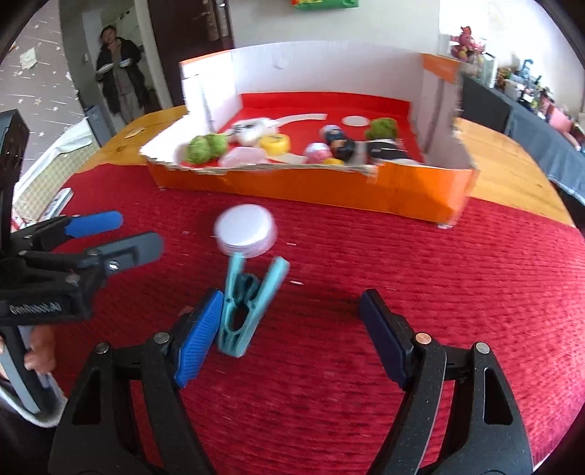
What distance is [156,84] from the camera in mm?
1310

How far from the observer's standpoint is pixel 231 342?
0.105 meters

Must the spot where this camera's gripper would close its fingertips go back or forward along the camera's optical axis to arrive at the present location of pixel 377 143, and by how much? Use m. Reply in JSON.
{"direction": "forward", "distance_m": 0.043}

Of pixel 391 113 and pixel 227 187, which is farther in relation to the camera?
pixel 391 113

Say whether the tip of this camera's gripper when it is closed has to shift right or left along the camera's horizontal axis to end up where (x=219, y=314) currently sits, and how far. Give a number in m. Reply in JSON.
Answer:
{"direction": "left", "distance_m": 0.037}

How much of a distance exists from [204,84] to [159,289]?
24.5cm

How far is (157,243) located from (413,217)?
17.6 centimetres

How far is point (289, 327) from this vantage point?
0.113 m

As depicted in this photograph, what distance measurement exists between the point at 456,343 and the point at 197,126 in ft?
1.065

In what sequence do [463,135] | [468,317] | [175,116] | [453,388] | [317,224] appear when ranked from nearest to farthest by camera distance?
[453,388]
[468,317]
[317,224]
[463,135]
[175,116]

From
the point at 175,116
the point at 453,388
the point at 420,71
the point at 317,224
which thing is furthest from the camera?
the point at 175,116

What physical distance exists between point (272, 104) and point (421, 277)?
0.303 meters

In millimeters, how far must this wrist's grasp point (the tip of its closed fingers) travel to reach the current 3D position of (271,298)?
13

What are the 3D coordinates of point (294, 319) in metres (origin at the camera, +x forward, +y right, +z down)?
(0.116, 0.002, 0.046)

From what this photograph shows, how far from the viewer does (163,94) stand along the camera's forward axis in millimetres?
1369

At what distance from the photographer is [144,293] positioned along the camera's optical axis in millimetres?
131

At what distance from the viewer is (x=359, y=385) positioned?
0.089 metres

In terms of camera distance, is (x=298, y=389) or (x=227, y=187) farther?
(x=227, y=187)

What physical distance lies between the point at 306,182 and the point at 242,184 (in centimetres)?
5.0

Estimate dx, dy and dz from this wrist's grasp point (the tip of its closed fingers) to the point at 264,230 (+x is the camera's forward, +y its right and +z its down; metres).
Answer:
(0.014, -0.018, -0.038)

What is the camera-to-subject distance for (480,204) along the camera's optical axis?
0.508ft

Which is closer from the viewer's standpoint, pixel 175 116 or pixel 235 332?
pixel 235 332

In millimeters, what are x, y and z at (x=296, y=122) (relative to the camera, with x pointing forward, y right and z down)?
(268, 8, -143)

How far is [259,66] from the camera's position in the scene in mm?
261

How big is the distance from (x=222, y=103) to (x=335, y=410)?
13.87 inches

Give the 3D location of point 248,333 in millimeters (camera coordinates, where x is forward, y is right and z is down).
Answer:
(108, -22, 52)

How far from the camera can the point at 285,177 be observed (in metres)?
0.132
